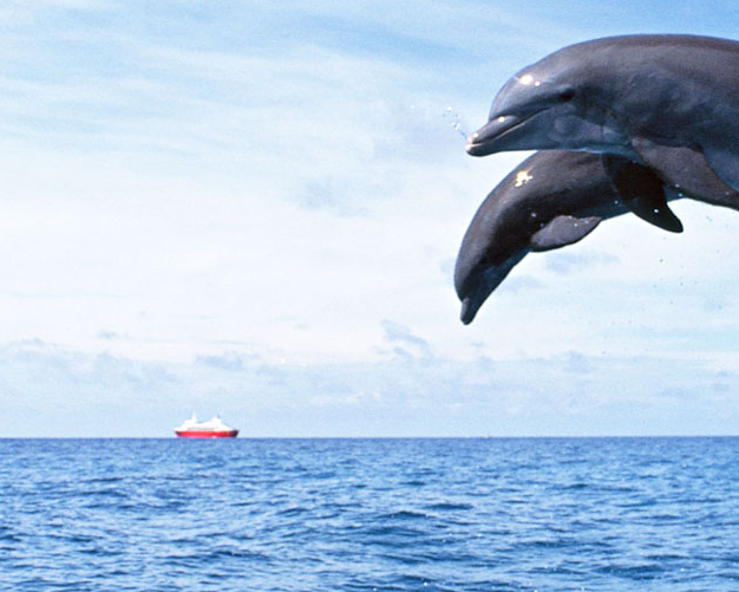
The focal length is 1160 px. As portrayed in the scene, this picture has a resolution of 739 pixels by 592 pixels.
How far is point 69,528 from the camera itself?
37.0 m

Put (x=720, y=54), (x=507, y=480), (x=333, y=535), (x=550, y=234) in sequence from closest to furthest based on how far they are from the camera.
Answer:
(x=720, y=54) < (x=550, y=234) < (x=333, y=535) < (x=507, y=480)

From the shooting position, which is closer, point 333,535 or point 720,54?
point 720,54

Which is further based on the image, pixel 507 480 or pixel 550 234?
pixel 507 480

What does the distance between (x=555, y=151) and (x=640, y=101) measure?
1657mm

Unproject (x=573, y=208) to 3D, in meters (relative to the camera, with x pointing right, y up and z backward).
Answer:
(1.31, 0.56, -7.35)

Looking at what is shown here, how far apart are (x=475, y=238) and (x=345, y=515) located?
3254cm

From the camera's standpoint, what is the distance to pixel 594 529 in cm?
3345

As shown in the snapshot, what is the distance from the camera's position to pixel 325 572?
999 inches

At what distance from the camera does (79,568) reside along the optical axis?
2715cm

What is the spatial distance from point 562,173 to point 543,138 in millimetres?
1129

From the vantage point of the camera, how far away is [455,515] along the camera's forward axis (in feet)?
130

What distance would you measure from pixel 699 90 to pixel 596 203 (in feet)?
4.96

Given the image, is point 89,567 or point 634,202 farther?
point 89,567

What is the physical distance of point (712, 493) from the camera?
50.2 metres

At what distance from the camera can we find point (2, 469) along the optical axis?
8250cm

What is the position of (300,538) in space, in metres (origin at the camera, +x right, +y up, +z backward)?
(-1.86, -6.70, -32.52)

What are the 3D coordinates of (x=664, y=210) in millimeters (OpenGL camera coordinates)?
(1588, 461, -6135)

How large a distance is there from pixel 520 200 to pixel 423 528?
2800 cm

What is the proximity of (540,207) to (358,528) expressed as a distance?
28.4m

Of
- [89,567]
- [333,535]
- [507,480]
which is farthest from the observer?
[507,480]

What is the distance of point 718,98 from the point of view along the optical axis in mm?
5736

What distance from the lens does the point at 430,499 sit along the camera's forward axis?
157 feet
